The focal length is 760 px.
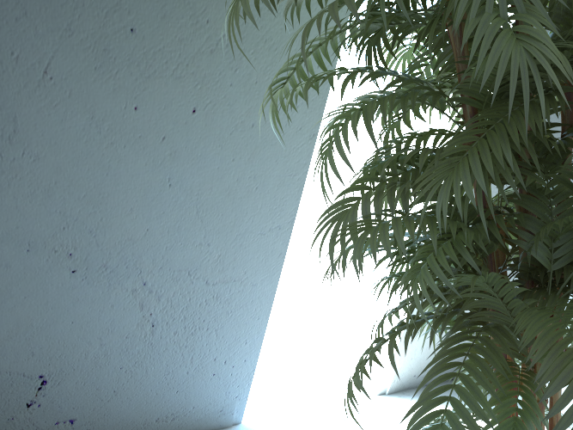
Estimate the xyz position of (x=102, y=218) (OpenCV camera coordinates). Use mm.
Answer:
(-536, 12, 2257)

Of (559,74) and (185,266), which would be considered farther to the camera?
(185,266)

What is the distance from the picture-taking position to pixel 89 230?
89.3 inches

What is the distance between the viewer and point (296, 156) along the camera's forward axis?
2376mm

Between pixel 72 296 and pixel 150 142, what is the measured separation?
0.60 m

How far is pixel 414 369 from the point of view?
11.3 ft

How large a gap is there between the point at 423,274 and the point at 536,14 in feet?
1.48

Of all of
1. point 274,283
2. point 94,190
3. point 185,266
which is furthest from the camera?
point 274,283

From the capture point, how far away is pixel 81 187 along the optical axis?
2162 mm

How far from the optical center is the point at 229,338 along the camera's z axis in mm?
2823

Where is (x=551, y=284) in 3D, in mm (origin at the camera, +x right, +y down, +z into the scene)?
(464, 121, 1311)

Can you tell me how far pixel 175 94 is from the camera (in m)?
2.08

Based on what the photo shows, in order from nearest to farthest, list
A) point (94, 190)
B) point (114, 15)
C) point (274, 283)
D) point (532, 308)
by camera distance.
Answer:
point (532, 308) < point (114, 15) < point (94, 190) < point (274, 283)

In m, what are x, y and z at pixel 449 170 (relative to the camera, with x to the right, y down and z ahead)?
(0.26, -0.07, 1.19)

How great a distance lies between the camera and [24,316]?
7.84ft

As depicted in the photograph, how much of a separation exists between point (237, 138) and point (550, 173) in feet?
3.86

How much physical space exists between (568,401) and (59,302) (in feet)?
5.85

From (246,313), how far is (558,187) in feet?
5.28

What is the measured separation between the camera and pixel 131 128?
210 centimetres

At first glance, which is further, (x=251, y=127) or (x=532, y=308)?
(x=251, y=127)

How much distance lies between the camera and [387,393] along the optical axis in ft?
11.4

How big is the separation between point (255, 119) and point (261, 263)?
59 cm

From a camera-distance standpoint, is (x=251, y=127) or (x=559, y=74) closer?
(x=559, y=74)
